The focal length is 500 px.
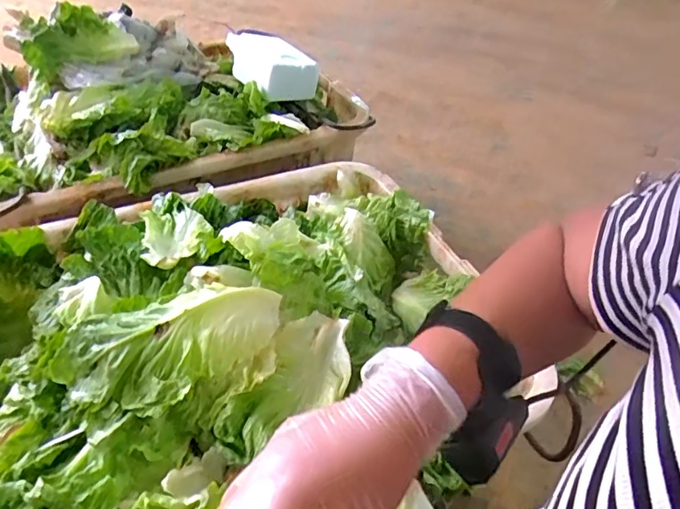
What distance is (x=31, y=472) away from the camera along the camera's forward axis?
41.3 cm

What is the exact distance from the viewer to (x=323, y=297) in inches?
20.11

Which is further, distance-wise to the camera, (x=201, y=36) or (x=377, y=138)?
(x=201, y=36)

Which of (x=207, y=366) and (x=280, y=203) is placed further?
(x=280, y=203)

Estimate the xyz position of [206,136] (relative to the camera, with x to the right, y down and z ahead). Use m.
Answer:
(-0.211, -0.188, 0.792)

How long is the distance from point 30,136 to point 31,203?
179 mm

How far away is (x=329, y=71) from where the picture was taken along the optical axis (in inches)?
64.91

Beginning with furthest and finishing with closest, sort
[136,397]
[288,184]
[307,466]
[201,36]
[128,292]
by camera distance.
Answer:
[201,36] > [288,184] > [128,292] > [136,397] > [307,466]

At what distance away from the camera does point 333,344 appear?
1.580 feet

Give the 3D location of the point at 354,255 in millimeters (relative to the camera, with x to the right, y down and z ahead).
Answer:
(18, 2, 643)

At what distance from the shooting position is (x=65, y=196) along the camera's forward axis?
68.5cm

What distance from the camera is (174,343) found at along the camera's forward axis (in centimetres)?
45.2

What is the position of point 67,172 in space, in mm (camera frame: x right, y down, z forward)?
(-406, -123, 744)

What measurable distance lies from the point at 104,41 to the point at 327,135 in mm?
399

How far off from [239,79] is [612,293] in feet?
2.620

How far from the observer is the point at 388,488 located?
0.260 metres

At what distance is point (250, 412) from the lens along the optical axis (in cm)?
45.3

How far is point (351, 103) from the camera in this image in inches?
36.92

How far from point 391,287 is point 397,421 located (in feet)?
1.332

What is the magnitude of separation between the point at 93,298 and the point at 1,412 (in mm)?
140

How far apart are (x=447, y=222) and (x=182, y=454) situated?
0.952m

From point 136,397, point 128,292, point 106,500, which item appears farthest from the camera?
point 128,292

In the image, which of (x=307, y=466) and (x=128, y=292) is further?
(x=128, y=292)
